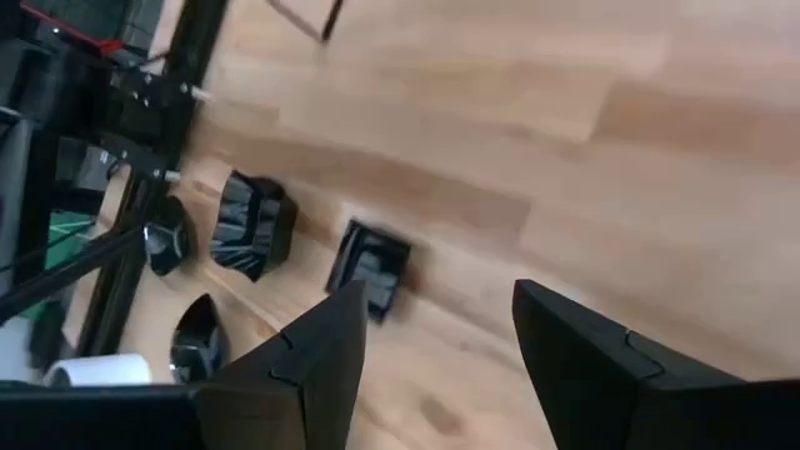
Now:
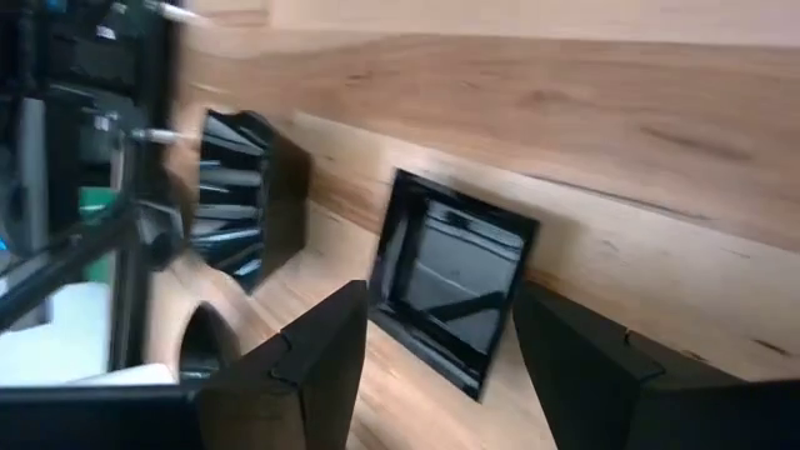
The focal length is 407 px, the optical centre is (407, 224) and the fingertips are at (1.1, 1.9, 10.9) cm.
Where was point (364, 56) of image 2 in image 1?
[339, 156]
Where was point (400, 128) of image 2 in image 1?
[354, 197]
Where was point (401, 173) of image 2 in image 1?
[353, 219]
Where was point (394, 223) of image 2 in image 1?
[347, 244]
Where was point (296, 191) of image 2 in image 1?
[288, 225]
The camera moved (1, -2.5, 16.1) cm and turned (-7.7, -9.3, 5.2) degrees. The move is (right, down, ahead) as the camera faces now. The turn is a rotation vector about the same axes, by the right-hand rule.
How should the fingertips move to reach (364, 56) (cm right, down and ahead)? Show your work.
Same point in image 1: (339, 156)
Lens distortion: small
Without the rotation = (339, 156) rotated by (7.7, 9.3, -5.2) degrees = (396, 103)
Shift in y = 103 - 56 = 47 px
Pixels from centre = 103 - 224 = -121 px
Depth = (focal length × move down - pixels from centre × move ahead) / shift = (407 × (-2.5) - (-121) × 16.1) / 47 = (-1017.5 - (-1948.1)) / 47 = 930.6 / 47 = 19.8 cm
Right of the camera = (x - centre x) × depth / focal length = (364 - 407) × 19.8 / 407 = -2.1 cm
Down from the camera = (y - centre y) × depth / focal length = (56 - 224) × 19.8 / 407 = -8.2 cm
From the fingertips = (right, down, depth) - fingertips = (-2.1, -8.2, 19.8) - (1.1, 1.9, 10.9) = (-3.2, -10.1, 8.9) cm
Would the fingertips close on that exact spot? no
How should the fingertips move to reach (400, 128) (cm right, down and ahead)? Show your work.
Same point in image 1: (354, 197)
Lens distortion: small
Without the rotation = (354, 197) rotated by (7.7, 9.3, -5.2) degrees = (415, 144)
Shift in y = 144 - 128 = 16 px
Pixels from centre = 144 - 224 = -80 px
Depth = (focal length × move down - pixels from centre × move ahead) / shift = (407 × (-2.5) - (-80) × 16.1) / 16 = (-1017.5 - (-1288)) / 16 = 270.5 / 16 = 16.9 cm
Right of the camera = (x - centre x) × depth / focal length = (400 - 407) × 16.9 / 407 = -0.3 cm
Down from the camera = (y - centre y) × depth / focal length = (128 - 224) × 16.9 / 407 = -4.0 cm
From the fingertips = (right, down, depth) - fingertips = (-0.3, -4.0, 16.9) - (1.1, 1.9, 10.9) = (-1.4, -5.9, 6.0) cm
Would the fingertips close on that exact spot? no
